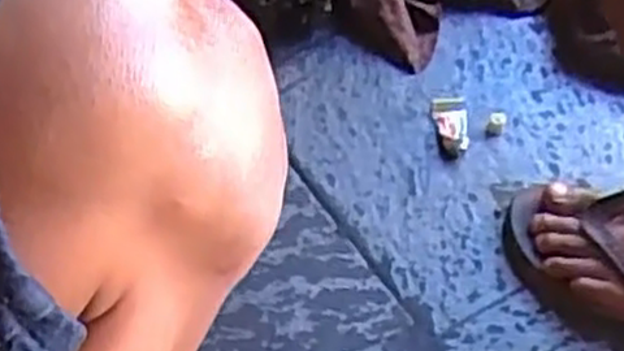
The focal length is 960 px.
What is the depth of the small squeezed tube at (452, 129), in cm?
81.9
